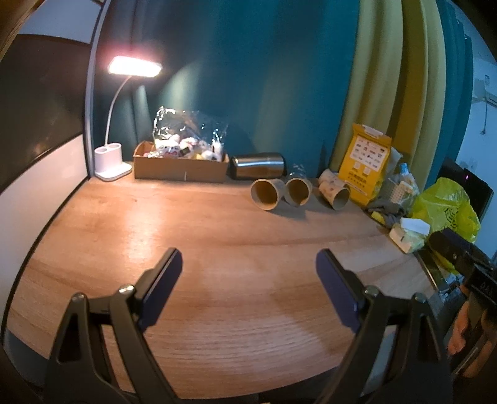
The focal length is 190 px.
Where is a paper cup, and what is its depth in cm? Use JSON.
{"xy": [266, 192], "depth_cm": 47.7}
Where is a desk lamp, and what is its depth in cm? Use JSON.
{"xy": [111, 167], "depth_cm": 42.3}
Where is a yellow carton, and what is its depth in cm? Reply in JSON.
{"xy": [365, 162], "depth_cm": 53.3}
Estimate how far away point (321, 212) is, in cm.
49.9
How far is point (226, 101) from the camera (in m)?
0.508
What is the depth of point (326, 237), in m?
0.405
